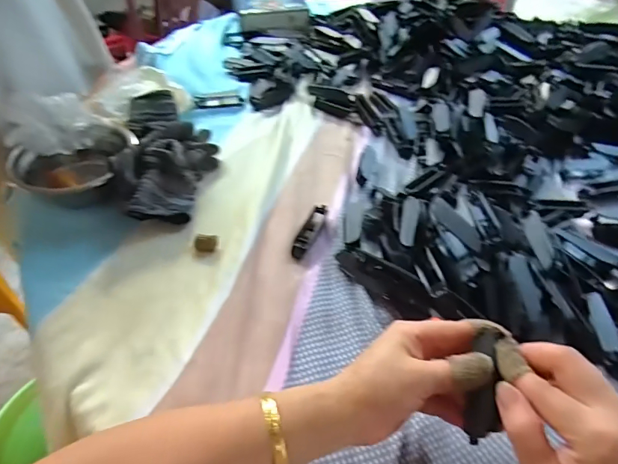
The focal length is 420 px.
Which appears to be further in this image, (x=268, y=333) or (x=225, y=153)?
(x=225, y=153)

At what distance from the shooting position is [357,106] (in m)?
0.648

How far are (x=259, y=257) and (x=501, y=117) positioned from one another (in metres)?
0.384

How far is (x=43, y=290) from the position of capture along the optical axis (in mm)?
412

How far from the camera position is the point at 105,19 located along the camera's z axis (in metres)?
2.091

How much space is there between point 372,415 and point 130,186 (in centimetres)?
33.7

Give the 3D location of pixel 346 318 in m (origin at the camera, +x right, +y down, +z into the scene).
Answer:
(0.035, 0.081, 0.398)

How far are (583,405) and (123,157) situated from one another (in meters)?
0.451

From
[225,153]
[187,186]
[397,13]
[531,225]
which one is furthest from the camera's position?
[397,13]

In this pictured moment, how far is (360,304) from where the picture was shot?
40.7 centimetres

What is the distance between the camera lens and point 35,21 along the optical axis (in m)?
0.680

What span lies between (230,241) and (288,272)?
0.241 ft

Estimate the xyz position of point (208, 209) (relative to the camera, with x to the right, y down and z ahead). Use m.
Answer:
(-0.117, -0.026, 0.492)

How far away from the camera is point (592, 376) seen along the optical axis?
25.6cm

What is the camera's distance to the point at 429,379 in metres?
0.268

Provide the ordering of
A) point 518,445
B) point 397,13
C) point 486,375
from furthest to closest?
point 397,13, point 486,375, point 518,445

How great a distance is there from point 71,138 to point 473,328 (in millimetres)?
486

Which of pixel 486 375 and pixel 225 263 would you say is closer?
pixel 486 375

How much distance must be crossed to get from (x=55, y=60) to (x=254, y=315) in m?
0.630

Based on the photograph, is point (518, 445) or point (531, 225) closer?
point (518, 445)

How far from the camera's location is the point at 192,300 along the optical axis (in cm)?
40.0

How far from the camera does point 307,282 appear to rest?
42.4 centimetres

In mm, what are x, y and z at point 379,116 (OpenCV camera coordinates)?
(106, -174, 637)
